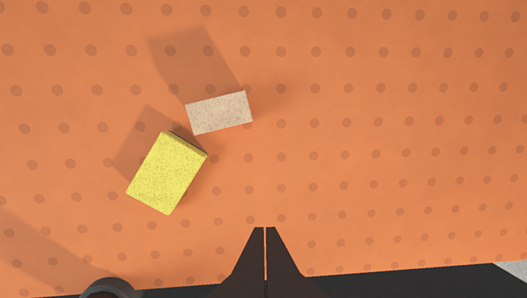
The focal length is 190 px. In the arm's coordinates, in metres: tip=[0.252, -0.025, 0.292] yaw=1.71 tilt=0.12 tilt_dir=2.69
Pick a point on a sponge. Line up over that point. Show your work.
Sponge: pixel (166, 172)
Where the gripper would land: (254, 155)
Error right in the picture ≈ -0.134 m
Error up in the picture ≈ -0.015 m
Picture right, in the arm's axes = (cos(yaw), sin(yaw)) = (cos(1.71), sin(1.71)) = (-0.139, 0.990)
Picture up, in the arm's axes = (-sin(yaw), cos(yaw)) = (-0.990, -0.139)
Move = error right * picture right + error up * picture up = -0.134 * (-0.139, 0.990) + (-0.015) * (-0.990, -0.139) = (0.033, -0.131) m
Goal = tip + move = (0.252, -0.025) + (0.033, -0.131) = (0.285, -0.156) m
Length of the move = sqrt(0.033^2 + (-0.131)^2) = 0.135 m
Lined up before the move (within 0.02 m)? 0.135 >= 0.02, so no
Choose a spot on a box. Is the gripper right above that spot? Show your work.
Box: pixel (219, 112)
Where the gripper would land: (254, 155)
Error right in the picture ≈ -0.046 m
Error up in the picture ≈ 0.071 m
Picture right, in the arm's axes = (cos(yaw), sin(yaw)) = (cos(1.71), sin(1.71)) = (-0.139, 0.990)
Picture up, in the arm's axes = (-sin(yaw), cos(yaw)) = (-0.990, -0.139)
Move = error right * picture right + error up * picture up = -0.046 * (-0.139, 0.990) + 0.071 * (-0.990, -0.139) = (-0.064, -0.055) m
Goal = tip + move = (0.252, -0.025) + (-0.064, -0.055) = (0.188, -0.080) m
Length of the move = sqrt((-0.064)^2 + (-0.055)^2) = 0.084 m
Lined up (within 0.02 m)? 0.084 >= 0.02, so no
